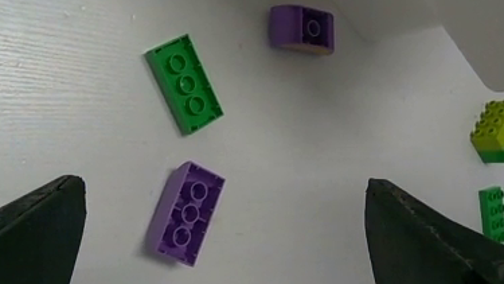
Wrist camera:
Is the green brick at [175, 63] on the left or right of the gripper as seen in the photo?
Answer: left
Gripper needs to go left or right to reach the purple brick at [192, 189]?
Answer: left
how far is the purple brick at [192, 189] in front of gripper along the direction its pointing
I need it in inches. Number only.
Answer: 4.6
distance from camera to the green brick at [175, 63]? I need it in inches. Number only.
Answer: 14.5
